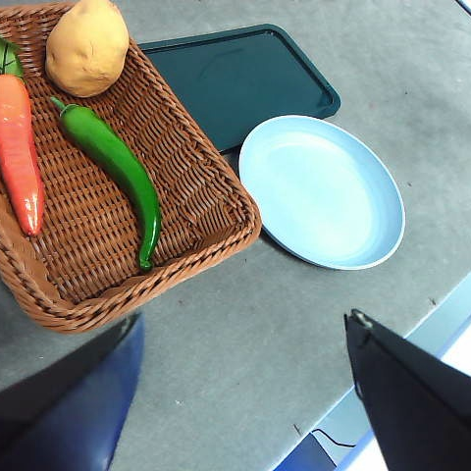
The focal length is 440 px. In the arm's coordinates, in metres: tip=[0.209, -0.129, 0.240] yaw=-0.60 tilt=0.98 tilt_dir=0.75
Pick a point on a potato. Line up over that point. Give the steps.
Potato: pixel (87, 44)
Where the gripper would land: (144, 448)
Error right in the picture ≈ -0.097 m
Error up in the picture ≈ 0.294 m
Picture right, in the arm's axes = (cos(yaw), sin(yaw)) = (cos(-0.60), sin(-0.60)) = (0.825, -0.565)
Picture up, in the arm's axes = (-sin(yaw), cos(yaw)) = (0.565, 0.825)
Move = error right × picture right + error up × picture up = -0.097 × (0.825, -0.565) + 0.294 × (0.565, 0.825) = (0.086, 0.297) m
Goal = tip + move = (0.209, -0.129) + (0.086, 0.297) = (0.295, 0.168) m
Length of the move = √(0.086² + 0.297²) = 0.309 m
Already lined up (within 0.02 m)? 0.309 ≥ 0.02, so no
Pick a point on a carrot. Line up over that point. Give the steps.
Carrot: pixel (15, 147)
Where the gripper would land: (144, 448)
Error right in the picture ≈ -0.132 m
Error up in the picture ≈ 0.198 m
Picture right, in the arm's axes = (cos(yaw), sin(yaw)) = (cos(-0.60), sin(-0.60)) = (0.825, -0.565)
Picture up, in the arm's axes = (-sin(yaw), cos(yaw)) = (0.565, 0.825)
Move = error right × picture right + error up × picture up = -0.132 × (0.825, -0.565) + 0.198 × (0.565, 0.825) = (0.003, 0.238) m
Goal = tip + move = (0.209, -0.129) + (0.003, 0.238) = (0.212, 0.109) m
Length of the move = √(0.003² + 0.238²) = 0.238 m
Already lined up (within 0.02 m)? 0.238 ≥ 0.02, so no
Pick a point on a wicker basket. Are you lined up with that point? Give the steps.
Wicker basket: pixel (221, 201)
Where the gripper would land: (144, 448)
Error right in the picture ≈ 0.034 m
Error up in the picture ≈ 0.188 m
Picture right, in the arm's axes = (cos(yaw), sin(yaw)) = (cos(-0.60), sin(-0.60)) = (0.825, -0.565)
Picture up, in the arm's axes = (-sin(yaw), cos(yaw)) = (0.565, 0.825)
Move = error right × picture right + error up × picture up = 0.034 × (0.825, -0.565) + 0.188 × (0.565, 0.825) = (0.134, 0.136) m
Goal = tip + move = (0.209, -0.129) + (0.134, 0.136) = (0.343, 0.007) m
Length of the move = √(0.134² + 0.136²) = 0.191 m
Lined up (within 0.02 m)? 0.191 ≥ 0.02, so no
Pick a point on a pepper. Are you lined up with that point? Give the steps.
Pepper: pixel (117, 172)
Where the gripper would land: (144, 448)
Error right in the picture ≈ -0.056 m
Error up in the picture ≈ 0.205 m
Picture right, in the arm's axes = (cos(yaw), sin(yaw)) = (cos(-0.60), sin(-0.60)) = (0.825, -0.565)
Picture up, in the arm's axes = (-sin(yaw), cos(yaw)) = (0.565, 0.825)
Move = error right × picture right + error up × picture up = -0.056 × (0.825, -0.565) + 0.205 × (0.565, 0.825) = (0.070, 0.201) m
Goal = tip + move = (0.209, -0.129) + (0.070, 0.201) = (0.279, 0.072) m
Length of the move = √(0.070² + 0.201²) = 0.213 m
Lined up (within 0.02 m)? 0.213 ≥ 0.02, so no
